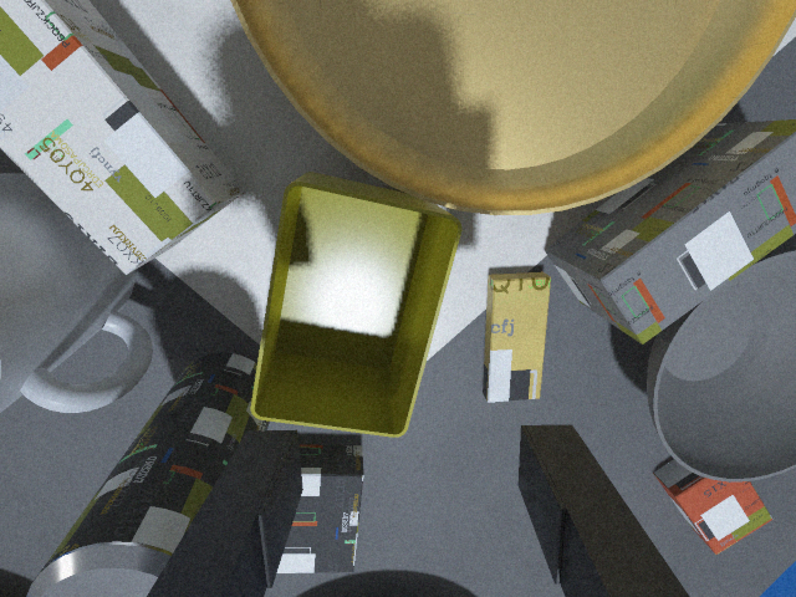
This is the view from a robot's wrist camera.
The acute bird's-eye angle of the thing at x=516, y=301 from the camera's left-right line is 89°.
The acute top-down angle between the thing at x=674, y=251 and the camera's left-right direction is 39°.
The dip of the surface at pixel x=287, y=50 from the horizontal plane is 40°.
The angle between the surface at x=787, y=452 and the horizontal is 68°.
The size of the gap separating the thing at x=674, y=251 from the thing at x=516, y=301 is 7 millimeters.
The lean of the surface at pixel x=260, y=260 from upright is 90°.
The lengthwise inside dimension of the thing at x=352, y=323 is 98 millimeters.
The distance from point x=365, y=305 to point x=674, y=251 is 149 millimeters.
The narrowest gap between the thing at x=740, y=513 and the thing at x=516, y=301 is 117 millimeters.
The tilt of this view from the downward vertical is 20°.
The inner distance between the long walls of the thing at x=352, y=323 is 65 millimeters.
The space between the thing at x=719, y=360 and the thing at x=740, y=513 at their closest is 24 millimeters.
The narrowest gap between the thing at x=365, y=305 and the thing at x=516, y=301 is 40 millimeters.
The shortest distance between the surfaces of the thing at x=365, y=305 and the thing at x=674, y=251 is 67 millimeters.
